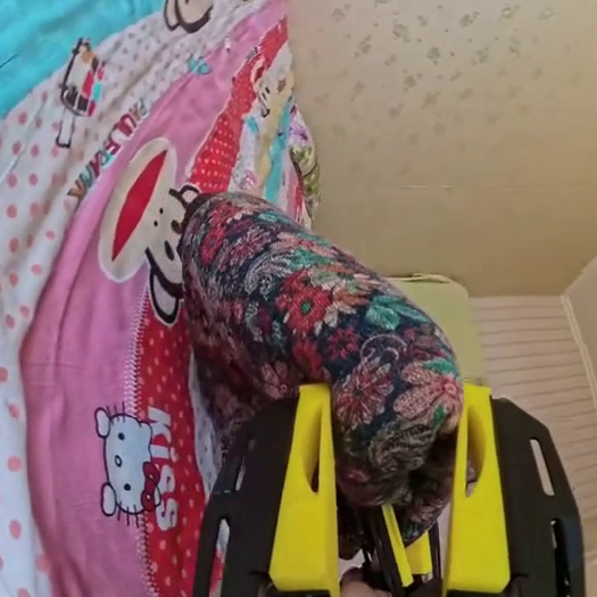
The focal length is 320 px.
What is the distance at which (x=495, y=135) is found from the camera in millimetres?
1281

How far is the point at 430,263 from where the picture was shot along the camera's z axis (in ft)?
6.799

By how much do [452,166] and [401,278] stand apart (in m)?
0.897

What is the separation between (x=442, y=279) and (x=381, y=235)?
0.644 m

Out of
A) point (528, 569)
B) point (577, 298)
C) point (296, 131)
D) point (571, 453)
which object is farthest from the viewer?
point (577, 298)

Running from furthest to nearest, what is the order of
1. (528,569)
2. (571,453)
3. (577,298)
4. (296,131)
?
(577,298), (571,453), (296,131), (528,569)

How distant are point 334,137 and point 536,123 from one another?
3.045ft

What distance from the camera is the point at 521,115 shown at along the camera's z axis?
116.3cm

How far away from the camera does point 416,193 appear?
1640 mm

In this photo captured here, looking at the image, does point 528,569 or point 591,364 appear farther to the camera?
point 591,364

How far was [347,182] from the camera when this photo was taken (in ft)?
5.284

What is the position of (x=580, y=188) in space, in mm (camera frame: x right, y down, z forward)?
(1510, -778, 1370)

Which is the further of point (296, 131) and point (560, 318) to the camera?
point (560, 318)

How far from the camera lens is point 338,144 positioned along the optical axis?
56.57 inches

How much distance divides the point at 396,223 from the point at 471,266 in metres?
0.705

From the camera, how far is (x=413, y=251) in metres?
2.001

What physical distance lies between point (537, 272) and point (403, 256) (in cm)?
109.4

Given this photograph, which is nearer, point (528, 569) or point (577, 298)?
point (528, 569)

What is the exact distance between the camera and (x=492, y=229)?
69.27 inches

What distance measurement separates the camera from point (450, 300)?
2.116 meters

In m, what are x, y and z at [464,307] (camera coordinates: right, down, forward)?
(1.152, 0.020, 2.084)

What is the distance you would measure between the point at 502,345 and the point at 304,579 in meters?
2.568

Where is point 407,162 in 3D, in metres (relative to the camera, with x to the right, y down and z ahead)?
(0.480, -0.689, 1.489)
